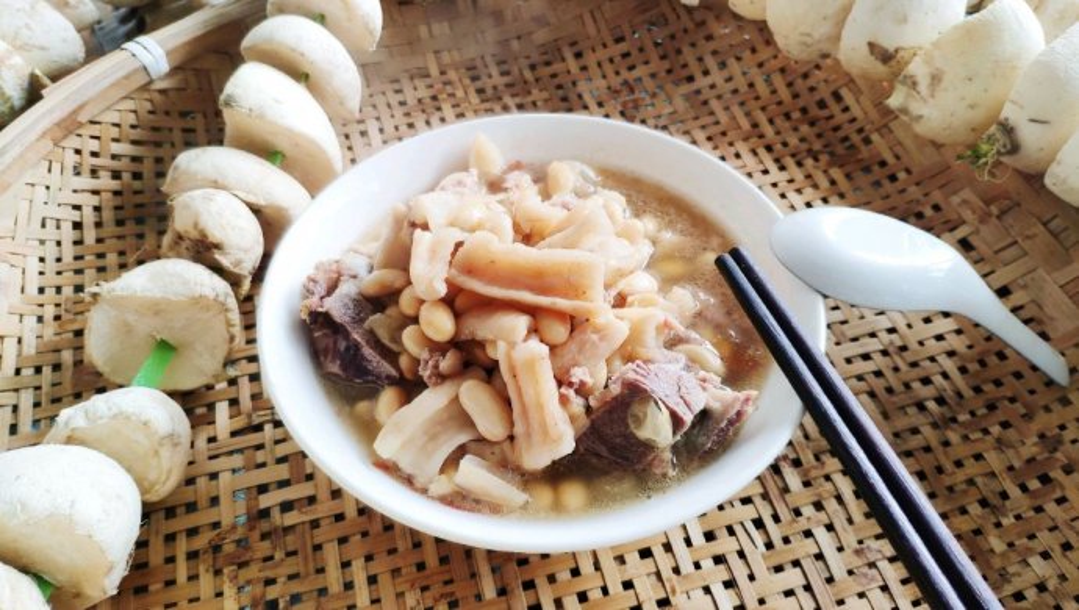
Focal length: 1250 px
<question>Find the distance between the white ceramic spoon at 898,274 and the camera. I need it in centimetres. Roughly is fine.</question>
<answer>It's about 48 cm away.</answer>
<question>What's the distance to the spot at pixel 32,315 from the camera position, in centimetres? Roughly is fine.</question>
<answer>Looks like 49 cm.</answer>
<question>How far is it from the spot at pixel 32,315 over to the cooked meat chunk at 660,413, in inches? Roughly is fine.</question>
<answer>Somewhere around 10 in.</answer>
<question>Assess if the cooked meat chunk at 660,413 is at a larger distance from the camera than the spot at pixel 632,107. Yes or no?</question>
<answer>no</answer>
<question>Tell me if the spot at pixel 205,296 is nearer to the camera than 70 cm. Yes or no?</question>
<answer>yes</answer>
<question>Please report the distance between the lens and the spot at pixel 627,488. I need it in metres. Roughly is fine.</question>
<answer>Estimated at 0.44 m.</answer>
